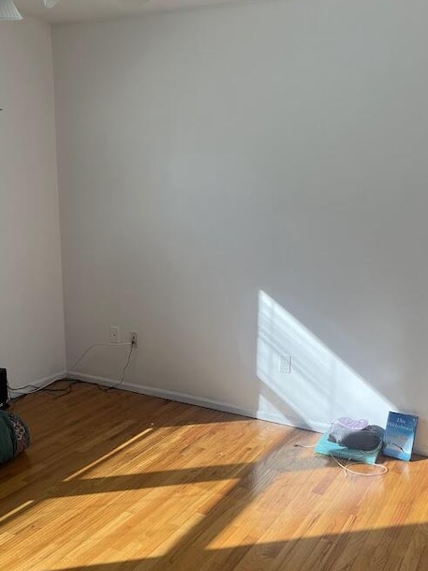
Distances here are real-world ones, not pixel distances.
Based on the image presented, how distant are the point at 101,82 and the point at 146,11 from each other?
0.56 metres

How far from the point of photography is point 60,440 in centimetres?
358

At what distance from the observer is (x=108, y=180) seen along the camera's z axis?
4.26 m

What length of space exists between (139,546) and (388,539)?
1079 mm

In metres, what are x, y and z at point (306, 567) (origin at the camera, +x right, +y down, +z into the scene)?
(0.37, 1.14, 2.42)

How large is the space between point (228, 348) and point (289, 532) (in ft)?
4.91

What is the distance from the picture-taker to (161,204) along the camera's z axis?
4.07 m

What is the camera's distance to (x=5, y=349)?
13.7ft

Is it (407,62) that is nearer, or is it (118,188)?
(407,62)

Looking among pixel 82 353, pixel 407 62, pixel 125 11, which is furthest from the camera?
pixel 82 353

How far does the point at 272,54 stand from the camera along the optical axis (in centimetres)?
356

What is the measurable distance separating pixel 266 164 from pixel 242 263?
2.04ft

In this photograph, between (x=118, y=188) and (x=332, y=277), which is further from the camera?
(x=118, y=188)

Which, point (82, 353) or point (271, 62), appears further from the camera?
point (82, 353)

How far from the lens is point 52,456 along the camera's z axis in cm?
338

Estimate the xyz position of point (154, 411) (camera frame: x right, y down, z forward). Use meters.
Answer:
(-0.39, 0.83, 4.04)

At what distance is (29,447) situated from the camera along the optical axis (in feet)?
11.4

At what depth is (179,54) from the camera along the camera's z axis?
3.85m

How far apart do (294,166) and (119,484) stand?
79.0 inches

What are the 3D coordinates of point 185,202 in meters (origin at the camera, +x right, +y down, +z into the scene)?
(-0.18, -0.53, 3.98)

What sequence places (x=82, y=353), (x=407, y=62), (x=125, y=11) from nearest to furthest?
1. (x=407, y=62)
2. (x=125, y=11)
3. (x=82, y=353)

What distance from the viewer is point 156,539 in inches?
103

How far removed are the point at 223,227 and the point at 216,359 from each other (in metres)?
0.87
